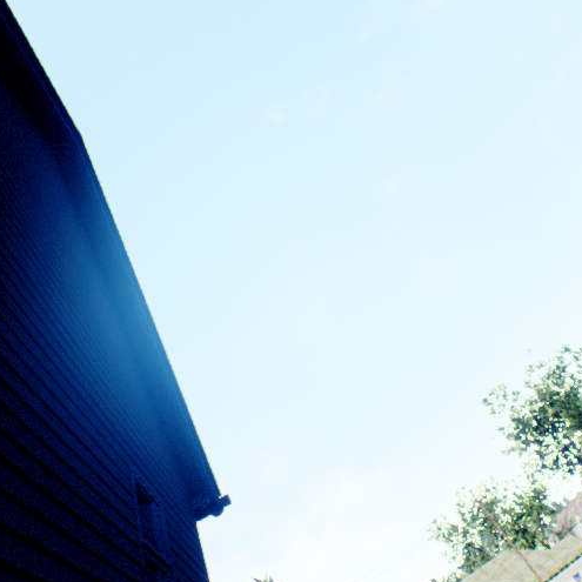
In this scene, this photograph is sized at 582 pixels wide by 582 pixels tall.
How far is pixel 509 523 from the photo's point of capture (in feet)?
204

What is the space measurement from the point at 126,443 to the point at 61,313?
162cm

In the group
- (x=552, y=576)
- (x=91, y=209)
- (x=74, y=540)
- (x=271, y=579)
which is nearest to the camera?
(x=74, y=540)

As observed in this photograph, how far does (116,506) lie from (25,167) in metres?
3.90

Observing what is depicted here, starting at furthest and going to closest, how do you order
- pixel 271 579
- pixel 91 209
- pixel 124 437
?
pixel 271 579 → pixel 91 209 → pixel 124 437

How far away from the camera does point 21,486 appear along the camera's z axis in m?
2.15

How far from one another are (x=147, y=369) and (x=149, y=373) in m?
0.08

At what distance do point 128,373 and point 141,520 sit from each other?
108 inches

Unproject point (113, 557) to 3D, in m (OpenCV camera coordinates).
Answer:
(-1.34, 2.04, 2.90)

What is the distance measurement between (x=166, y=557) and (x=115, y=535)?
1.36m

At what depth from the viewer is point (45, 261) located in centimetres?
400

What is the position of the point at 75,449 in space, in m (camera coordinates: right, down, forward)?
(-1.67, 1.24, 2.99)

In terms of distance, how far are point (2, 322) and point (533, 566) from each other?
57.8 metres

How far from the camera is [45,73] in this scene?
5.36 meters

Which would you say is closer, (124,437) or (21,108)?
(124,437)

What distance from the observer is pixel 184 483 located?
21.8 ft

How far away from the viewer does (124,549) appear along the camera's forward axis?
3140mm

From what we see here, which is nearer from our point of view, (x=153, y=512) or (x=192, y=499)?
(x=153, y=512)

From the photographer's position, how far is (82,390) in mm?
3621

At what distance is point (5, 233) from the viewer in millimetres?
3279

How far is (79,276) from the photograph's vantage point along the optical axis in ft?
16.7

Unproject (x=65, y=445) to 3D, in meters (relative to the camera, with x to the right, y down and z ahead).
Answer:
(-1.66, 1.15, 2.85)
